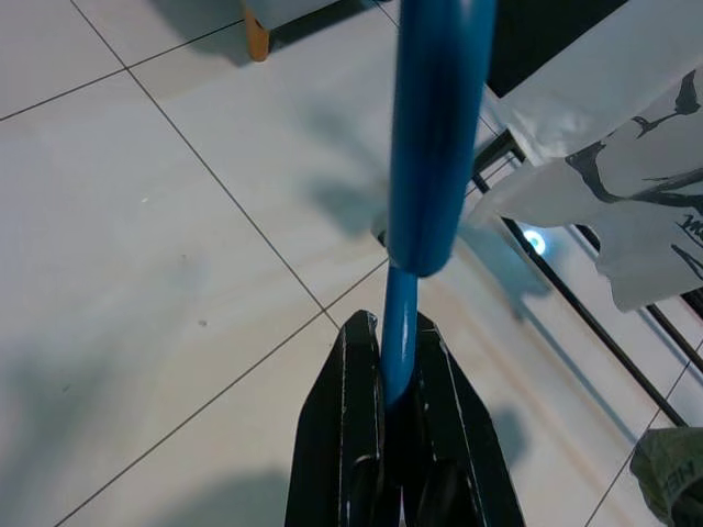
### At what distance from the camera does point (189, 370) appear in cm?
Around 67.1 cm.

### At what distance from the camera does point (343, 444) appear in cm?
Around 6.7 cm.

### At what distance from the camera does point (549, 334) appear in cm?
Around 85.4 cm.

